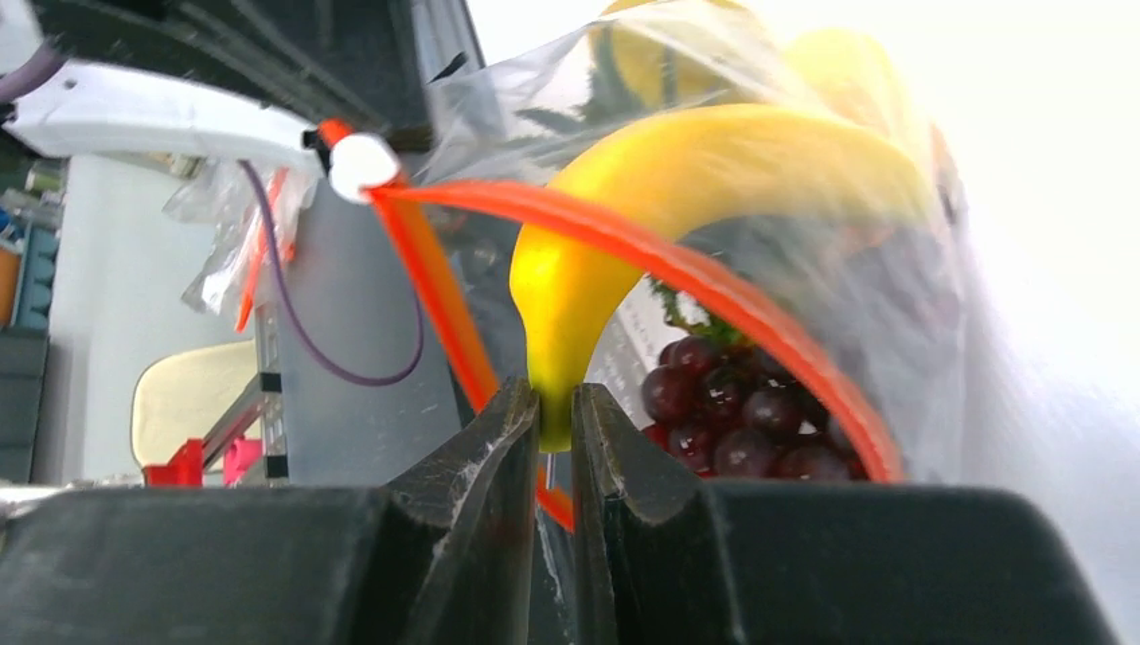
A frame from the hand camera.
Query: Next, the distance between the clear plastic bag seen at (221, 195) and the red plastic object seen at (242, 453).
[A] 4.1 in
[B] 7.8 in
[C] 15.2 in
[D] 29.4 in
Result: C
